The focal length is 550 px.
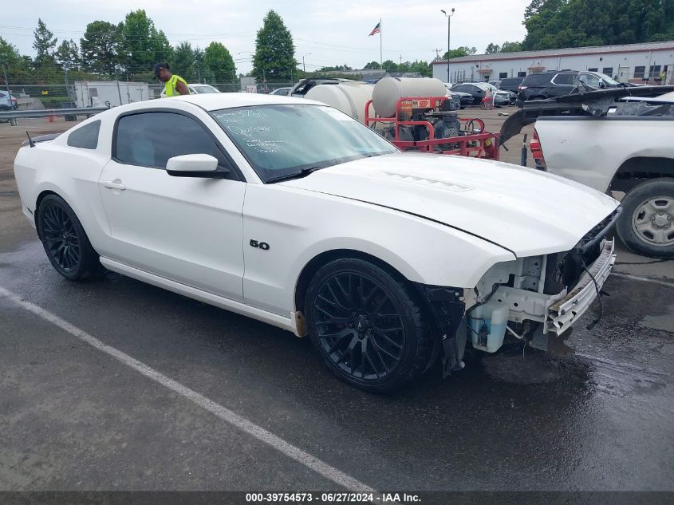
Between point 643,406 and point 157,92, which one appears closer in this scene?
point 643,406

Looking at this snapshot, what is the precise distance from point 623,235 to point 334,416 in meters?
3.98

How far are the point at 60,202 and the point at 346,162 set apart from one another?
2.61 meters

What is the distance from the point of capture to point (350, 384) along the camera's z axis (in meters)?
3.18

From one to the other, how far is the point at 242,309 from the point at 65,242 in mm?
2297

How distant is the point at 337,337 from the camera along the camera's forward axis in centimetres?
316

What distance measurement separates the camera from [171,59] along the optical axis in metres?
68.9

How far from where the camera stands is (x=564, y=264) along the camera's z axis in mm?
3092

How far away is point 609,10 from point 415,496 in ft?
290

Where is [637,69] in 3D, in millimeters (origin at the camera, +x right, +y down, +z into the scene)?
(29207, -17819, 53094)

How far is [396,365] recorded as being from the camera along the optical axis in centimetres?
293

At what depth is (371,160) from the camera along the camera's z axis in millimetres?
3820

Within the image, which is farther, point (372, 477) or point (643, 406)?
point (643, 406)

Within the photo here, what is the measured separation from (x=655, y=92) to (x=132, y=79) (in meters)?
41.9

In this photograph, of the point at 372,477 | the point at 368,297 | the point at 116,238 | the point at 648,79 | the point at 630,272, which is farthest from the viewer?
the point at 648,79

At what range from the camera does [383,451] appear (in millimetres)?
2654

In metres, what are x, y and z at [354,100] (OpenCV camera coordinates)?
(0.34, -2.95, 10.62)

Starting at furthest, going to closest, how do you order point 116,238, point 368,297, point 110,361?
point 116,238
point 110,361
point 368,297

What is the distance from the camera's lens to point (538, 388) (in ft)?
10.4

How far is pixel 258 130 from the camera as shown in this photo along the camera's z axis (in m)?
3.72

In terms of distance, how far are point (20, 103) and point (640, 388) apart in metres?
32.6

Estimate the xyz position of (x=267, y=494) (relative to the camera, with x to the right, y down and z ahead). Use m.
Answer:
(-0.30, 1.06, 2.40)
